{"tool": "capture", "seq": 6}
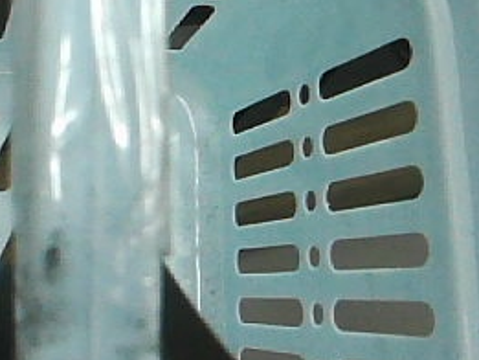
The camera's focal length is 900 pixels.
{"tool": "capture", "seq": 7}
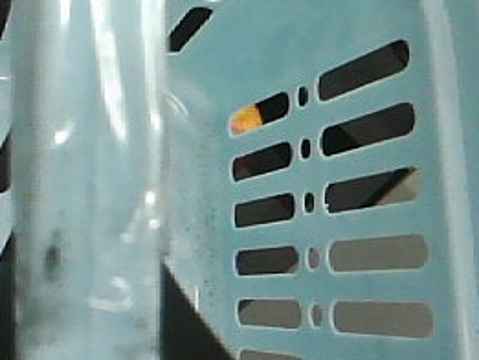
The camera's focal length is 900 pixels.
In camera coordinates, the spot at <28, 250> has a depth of 0.076 m.
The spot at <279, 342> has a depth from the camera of 0.299 m.
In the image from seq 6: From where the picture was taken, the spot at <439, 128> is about 0.230 m away.
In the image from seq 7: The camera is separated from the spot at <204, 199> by 0.337 m.
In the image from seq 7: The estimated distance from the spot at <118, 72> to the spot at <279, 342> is 0.226 m.
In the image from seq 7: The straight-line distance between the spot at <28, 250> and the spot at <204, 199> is 0.261 m.
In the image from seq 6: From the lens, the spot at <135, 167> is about 0.082 m away.
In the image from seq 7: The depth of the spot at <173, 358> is 0.089 m.
